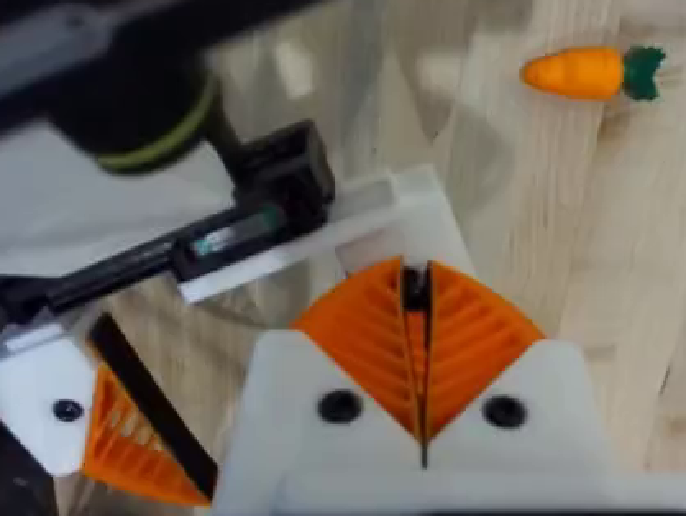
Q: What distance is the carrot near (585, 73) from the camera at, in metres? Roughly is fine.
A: 0.33 m.
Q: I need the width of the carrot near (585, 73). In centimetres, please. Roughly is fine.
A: 3 cm.
